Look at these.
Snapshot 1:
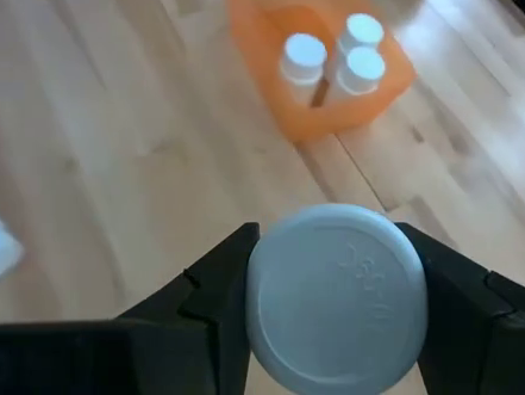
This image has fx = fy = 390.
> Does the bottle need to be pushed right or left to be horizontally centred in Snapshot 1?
left
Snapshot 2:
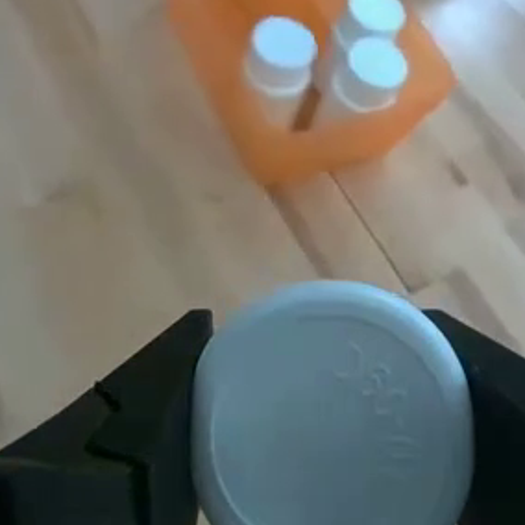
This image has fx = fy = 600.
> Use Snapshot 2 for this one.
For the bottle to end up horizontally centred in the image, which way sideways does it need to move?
left
